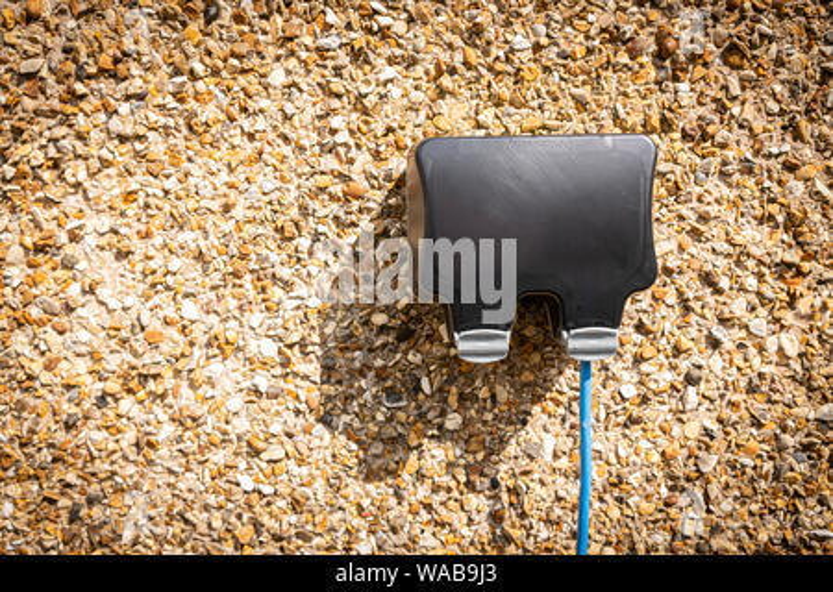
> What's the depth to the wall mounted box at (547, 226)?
Looks like 365 millimetres.
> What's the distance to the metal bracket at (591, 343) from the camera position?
About 378 millimetres.
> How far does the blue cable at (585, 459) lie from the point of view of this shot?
Approximately 408 millimetres.
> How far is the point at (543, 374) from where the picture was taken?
Maybe 433 millimetres.
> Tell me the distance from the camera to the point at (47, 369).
Close to 421 millimetres.
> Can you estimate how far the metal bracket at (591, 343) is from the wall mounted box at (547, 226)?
Close to 70 millimetres.
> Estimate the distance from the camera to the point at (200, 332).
The camera is 423 millimetres from the point at (200, 332).
